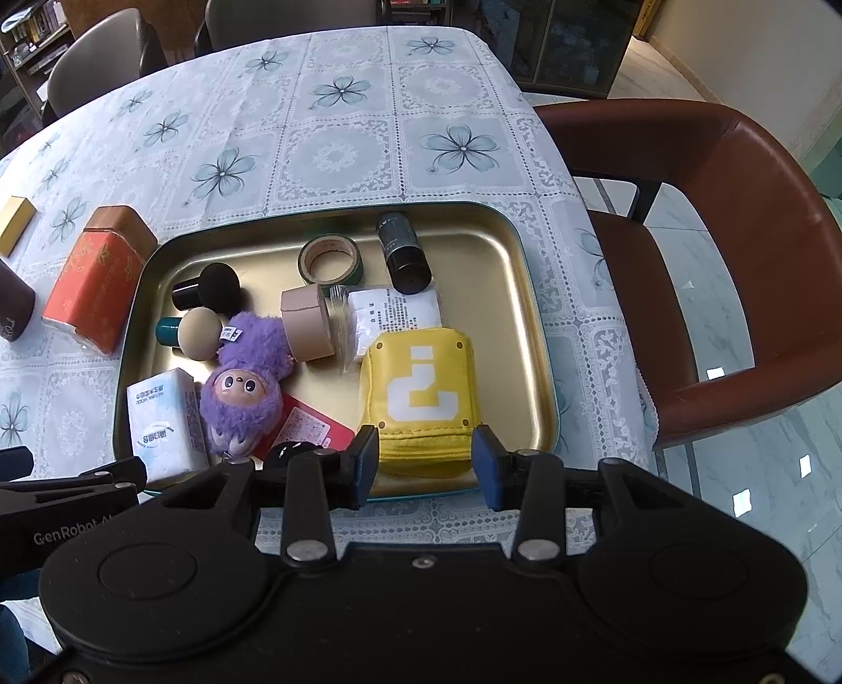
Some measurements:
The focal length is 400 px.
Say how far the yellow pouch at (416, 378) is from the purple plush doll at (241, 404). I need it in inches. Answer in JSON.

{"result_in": 4}

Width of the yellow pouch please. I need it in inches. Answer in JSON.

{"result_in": 2}

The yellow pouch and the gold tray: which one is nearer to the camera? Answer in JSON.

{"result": "yellow pouch"}

